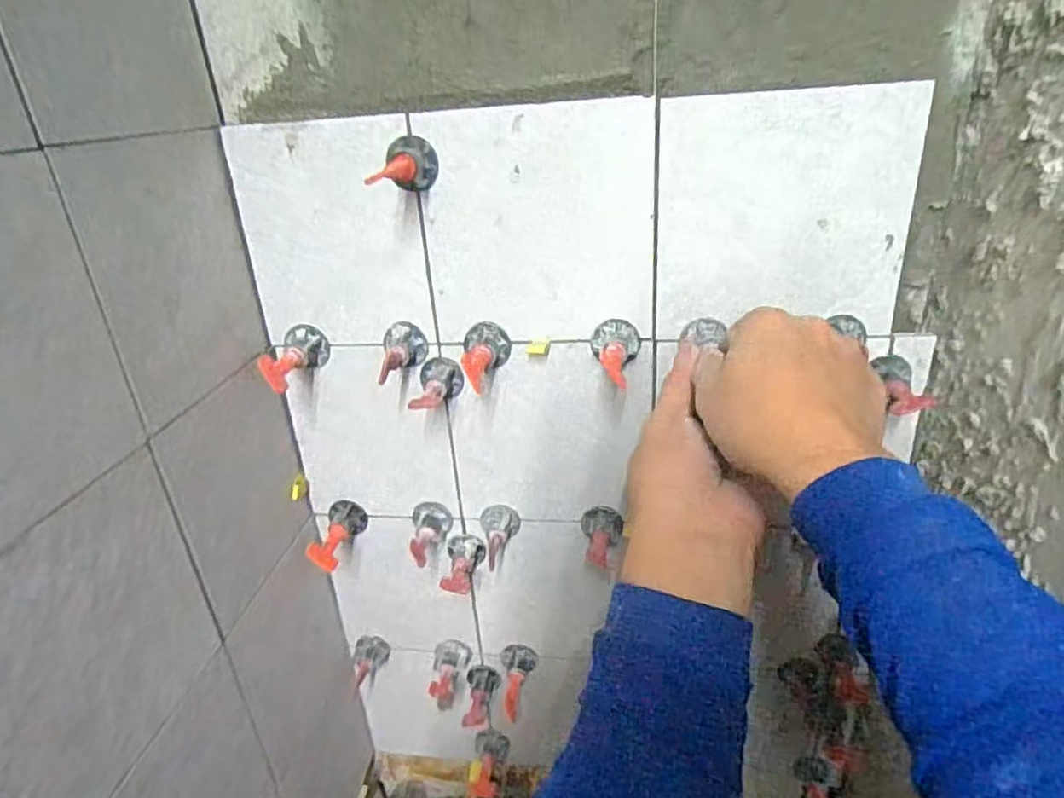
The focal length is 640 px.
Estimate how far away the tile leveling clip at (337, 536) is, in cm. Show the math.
Edges: (358, 504), (313, 564)
True span ≈ 5.9 cm
Span in the image = √((358 − 313)² + (564 − 504)²) = 75 px
Distance from the camera = focal length × true span ÷ span in the image = 640 × 5.9 ÷ 75 = 50.3 cm
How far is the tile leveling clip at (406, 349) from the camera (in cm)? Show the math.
Edges: (416, 325), (379, 385)
True span ≈ 4.8 cm
Span in the image = √((416 − 379)² + (385 − 325)²) = 70 px
Distance from the camera = focal length × true span ÷ span in the image = 640 × 4.8 ÷ 70 = 43.9 cm
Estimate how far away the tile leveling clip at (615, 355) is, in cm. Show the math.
Edges: (619, 318), (619, 390)
True span ≈ 4.7 cm
Span in the image = 390 − 318 = 72 px
Distance from the camera = focal length × true span ÷ span in the image = 640 × 4.7 ÷ 72 = 41.8 cm
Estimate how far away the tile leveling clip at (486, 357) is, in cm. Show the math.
Edges: (501, 327), (465, 374)
True span ≈ 4.0 cm
Span in the image = √((501 − 465)² + (374 − 327)²) = 59 px
Distance from the camera = focal length × true span ÷ span in the image = 640 × 4.0 ÷ 59 = 43.4 cm
